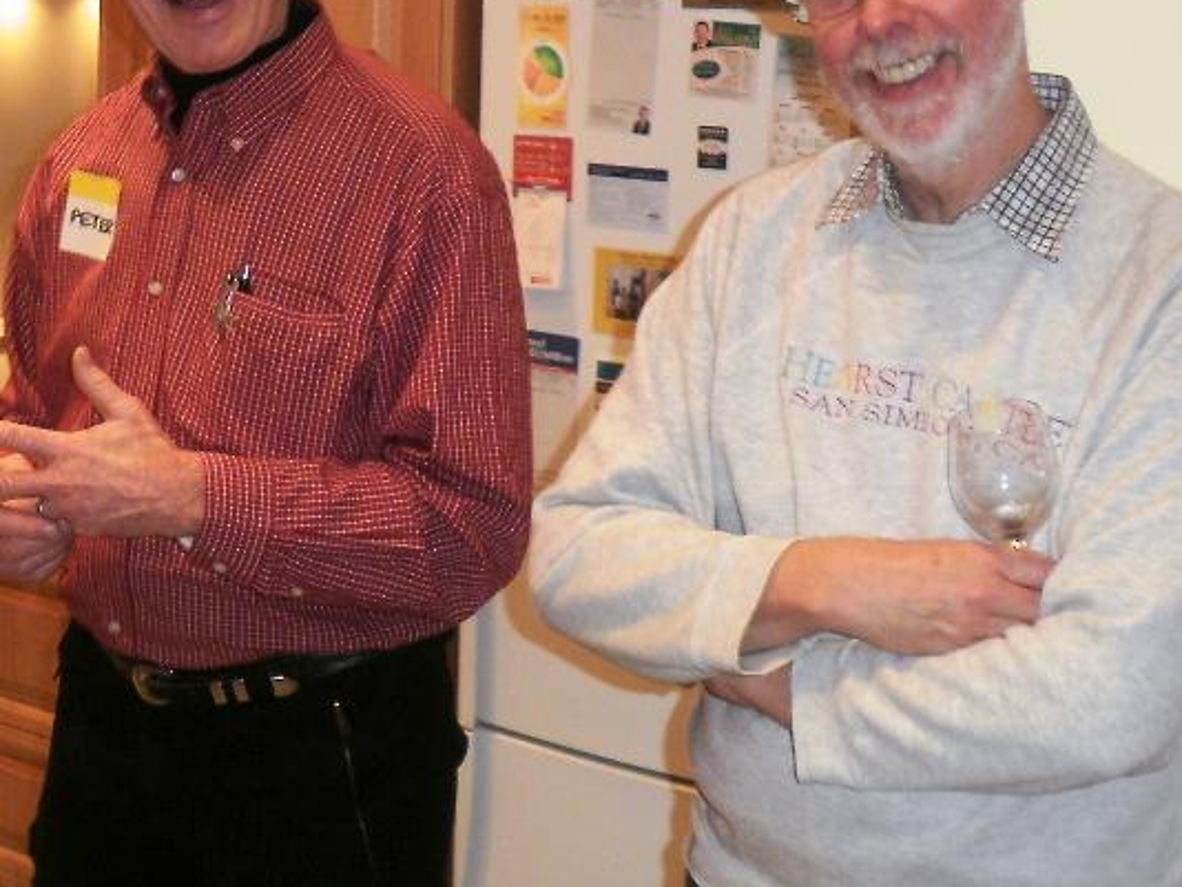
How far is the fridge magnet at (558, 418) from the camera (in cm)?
261.1
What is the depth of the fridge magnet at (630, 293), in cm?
253.7
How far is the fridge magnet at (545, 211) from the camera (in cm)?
257.4
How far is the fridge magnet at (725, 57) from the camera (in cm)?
242.0
